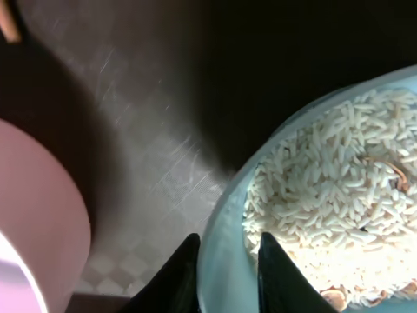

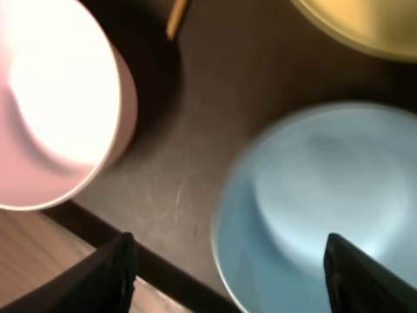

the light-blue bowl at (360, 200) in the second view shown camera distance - 0.147 meters
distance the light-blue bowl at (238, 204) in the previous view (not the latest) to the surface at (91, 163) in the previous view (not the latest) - 0.067 meters
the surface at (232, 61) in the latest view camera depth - 0.178 meters
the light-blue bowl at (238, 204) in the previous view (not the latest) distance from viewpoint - 0.105 meters
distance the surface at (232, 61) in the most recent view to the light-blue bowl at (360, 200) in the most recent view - 0.112 meters
